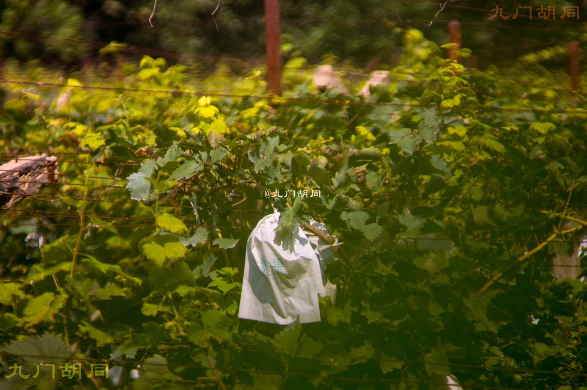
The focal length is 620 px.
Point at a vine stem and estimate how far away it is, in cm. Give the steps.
Location: (80, 234)
Opposite edges: (72, 276), (87, 189)
Size in pixels = √((87 − 72)² + (276 − 189)²) = 88 px
Actual size ≈ 24.3 cm
Distance from the camera = focal length × actual size / size in pixels = 620 × 24.3 / 88 = 171.2 cm
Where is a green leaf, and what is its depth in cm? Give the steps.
Location: (106, 268)
Opposite edges: (81, 260), (141, 282)
Size in pixels = √((141 − 81)² + (282 − 260)²) = 64 px
Actual size ≈ 16.8 cm
Distance from the camera = focal length × actual size / size in pixels = 620 × 16.8 / 64 = 162.8 cm
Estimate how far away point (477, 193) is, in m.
1.795
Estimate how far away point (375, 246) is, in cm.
170.0
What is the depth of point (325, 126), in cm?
205.9
